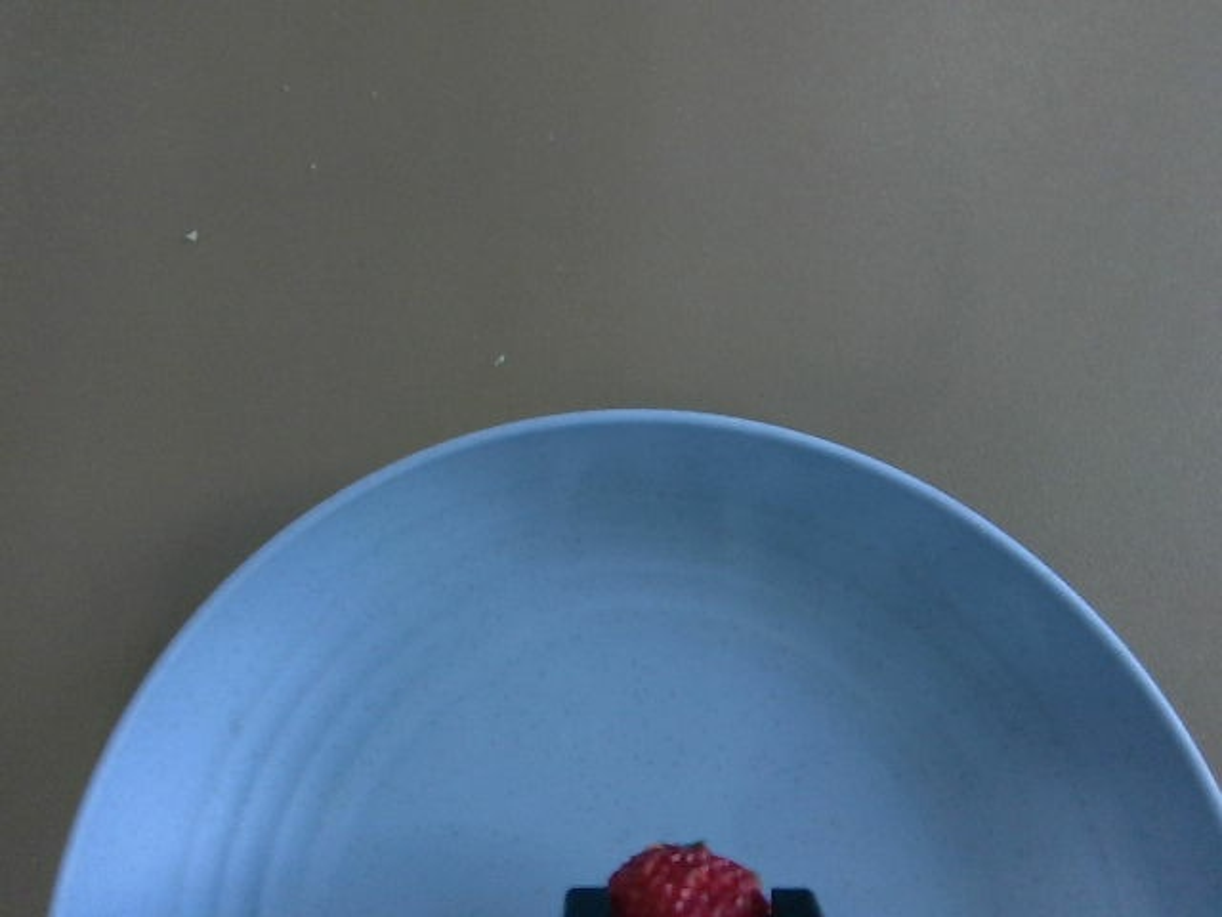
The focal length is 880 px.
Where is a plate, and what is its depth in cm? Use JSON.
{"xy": [569, 640], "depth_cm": 19.3}
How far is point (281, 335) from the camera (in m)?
0.216
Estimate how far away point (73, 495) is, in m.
0.215
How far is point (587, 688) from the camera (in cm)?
19.2
